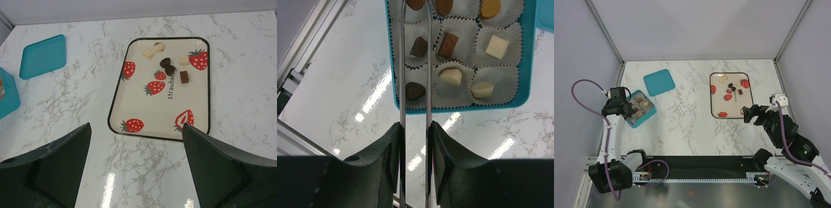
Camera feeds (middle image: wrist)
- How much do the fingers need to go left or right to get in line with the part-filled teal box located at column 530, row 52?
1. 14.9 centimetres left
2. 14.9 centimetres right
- 2
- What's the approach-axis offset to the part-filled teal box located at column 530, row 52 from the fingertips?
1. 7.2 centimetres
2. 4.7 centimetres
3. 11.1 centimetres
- 3
